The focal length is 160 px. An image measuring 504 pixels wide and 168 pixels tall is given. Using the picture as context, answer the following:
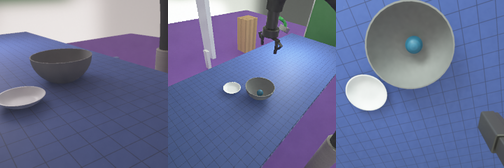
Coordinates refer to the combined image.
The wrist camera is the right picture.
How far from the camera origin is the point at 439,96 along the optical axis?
454 millimetres

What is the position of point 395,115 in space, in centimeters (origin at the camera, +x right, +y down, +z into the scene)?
(-7.5, 9.7, 48.1)

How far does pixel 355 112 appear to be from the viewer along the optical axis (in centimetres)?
47.2

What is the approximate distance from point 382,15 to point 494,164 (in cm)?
60.4

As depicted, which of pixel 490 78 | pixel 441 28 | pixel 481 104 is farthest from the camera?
pixel 481 104

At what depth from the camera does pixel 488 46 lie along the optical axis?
39.4cm

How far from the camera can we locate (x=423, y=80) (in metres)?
0.371

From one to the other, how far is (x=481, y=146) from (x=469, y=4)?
0.435 metres

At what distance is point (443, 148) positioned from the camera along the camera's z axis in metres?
0.547

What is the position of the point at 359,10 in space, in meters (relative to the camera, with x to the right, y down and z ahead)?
(-0.134, -0.164, 0.348)

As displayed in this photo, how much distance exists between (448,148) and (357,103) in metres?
0.332

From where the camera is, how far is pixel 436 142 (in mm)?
533

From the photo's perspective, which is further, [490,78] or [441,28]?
[490,78]

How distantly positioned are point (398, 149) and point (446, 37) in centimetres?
40.2

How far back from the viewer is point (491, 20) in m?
0.367

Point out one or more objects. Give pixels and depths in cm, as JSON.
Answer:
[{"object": "ball", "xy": [413, 44], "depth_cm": 34.3}, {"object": "bowl", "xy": [394, 37], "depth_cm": 37.3}]

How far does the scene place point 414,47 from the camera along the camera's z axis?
1.132 feet
